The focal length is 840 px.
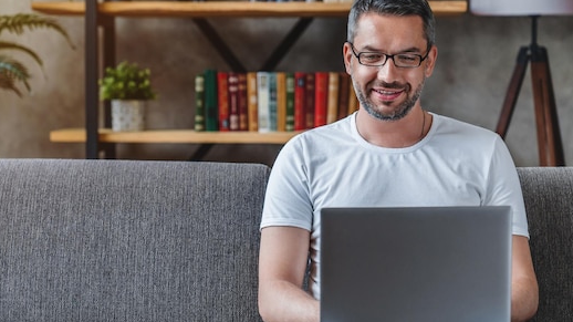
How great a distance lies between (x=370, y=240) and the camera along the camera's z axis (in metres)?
1.28

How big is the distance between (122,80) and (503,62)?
58.6 inches

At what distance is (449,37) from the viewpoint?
3.34 meters

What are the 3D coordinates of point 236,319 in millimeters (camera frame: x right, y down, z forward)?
(-105, 330, 1761)

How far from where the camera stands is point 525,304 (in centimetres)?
153

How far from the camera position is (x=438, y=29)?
333 centimetres

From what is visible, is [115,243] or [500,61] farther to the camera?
[500,61]

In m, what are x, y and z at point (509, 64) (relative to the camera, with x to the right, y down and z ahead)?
(0.88, -0.38, 3.35)

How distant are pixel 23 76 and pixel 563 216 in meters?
2.00

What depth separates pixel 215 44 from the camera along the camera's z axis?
3.31 meters

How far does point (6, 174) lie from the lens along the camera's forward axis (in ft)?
6.13

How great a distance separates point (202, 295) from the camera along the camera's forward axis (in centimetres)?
177

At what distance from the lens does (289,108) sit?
304 centimetres

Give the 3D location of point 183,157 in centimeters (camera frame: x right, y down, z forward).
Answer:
(-42, -1, 344)

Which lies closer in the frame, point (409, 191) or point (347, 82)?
point (409, 191)

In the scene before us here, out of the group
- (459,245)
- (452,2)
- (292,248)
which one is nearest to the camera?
(459,245)

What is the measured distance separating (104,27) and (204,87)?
479 millimetres

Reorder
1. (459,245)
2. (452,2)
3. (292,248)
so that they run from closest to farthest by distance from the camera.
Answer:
(459,245) → (292,248) → (452,2)

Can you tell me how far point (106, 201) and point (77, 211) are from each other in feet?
0.21

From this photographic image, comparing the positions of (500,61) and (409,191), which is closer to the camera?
(409,191)

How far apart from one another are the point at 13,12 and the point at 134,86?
707 mm

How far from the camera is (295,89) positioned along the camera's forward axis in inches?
120

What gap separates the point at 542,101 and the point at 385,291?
1.94 meters
